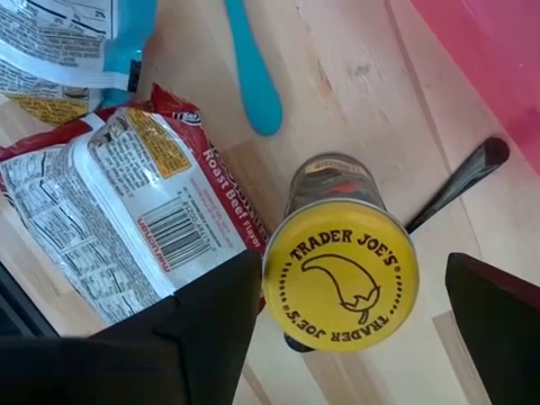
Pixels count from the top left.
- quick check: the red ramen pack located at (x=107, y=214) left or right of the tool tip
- Left.
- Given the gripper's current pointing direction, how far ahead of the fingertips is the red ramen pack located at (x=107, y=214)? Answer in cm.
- 6.0 cm.
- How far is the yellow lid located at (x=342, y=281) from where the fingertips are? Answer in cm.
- 0.6 cm.
